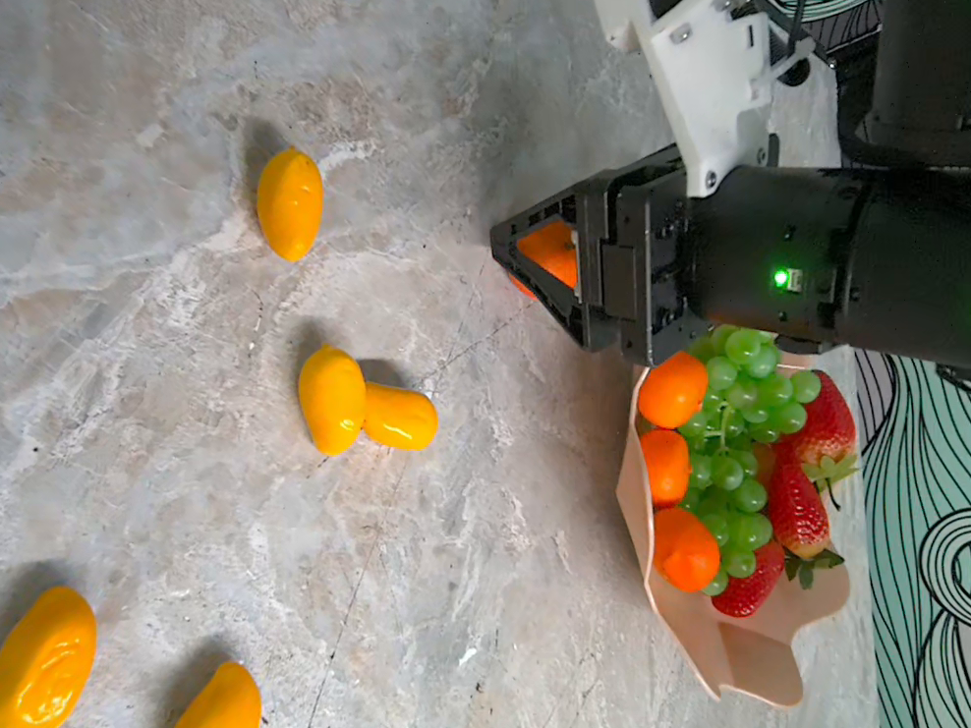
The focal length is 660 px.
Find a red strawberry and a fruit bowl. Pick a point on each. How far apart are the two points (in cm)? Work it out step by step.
Red strawberry: at (741, 596), depth: about 38.9 cm
Fruit bowl: at (741, 653), depth: about 38.7 cm
Gap in the image plane: about 3.1 cm
Depth gap = 38.9 - 38.7 = 0.2 cm
Straight-line distance = sqrt(gap in the image plane^2 + depth gap^2) = sqrt(3.1^2 + 0.2^2) = 3.1 cm
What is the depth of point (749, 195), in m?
0.24
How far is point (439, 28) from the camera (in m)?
0.32
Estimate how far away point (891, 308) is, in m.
0.20
